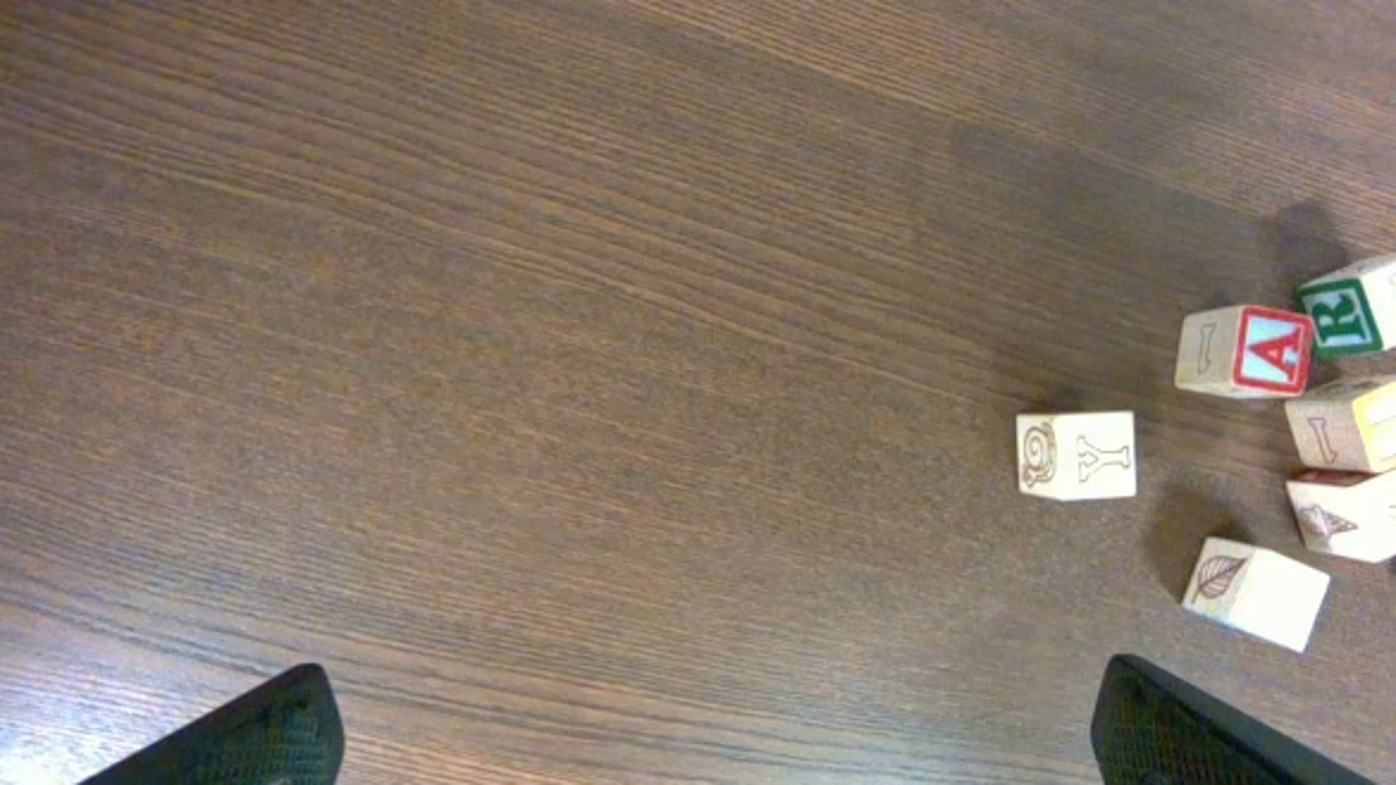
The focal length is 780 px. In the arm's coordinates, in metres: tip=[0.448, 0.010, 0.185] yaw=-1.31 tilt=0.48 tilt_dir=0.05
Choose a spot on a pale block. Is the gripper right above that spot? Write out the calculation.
Pale block: at (1366, 514)
Spot straight below the gripper: (663, 528)
Gap right in the picture ≈ 0.261 m
Gap up in the picture ≈ 0.008 m
Picture right, in the arm's axes = (cos(yaw), sin(yaw)) = (cos(-1.31), sin(-1.31)) = (0.258, -0.966)
Picture up, in the arm's axes = (-sin(yaw), cos(yaw)) = (0.966, 0.258)
Move = gap right × picture right + gap up × picture up = 0.261 × (0.258, -0.966) + 0.008 × (0.966, 0.258) = (0.075, -0.250) m
New position = tip + move = (0.448, 0.010) + (0.075, -0.250) = (0.523, -0.240) m
Length of the move = √(0.075² + (-0.250)²) = 0.261 m
Lined up (within 0.02 m)? 0.261 ≥ 0.02, so no
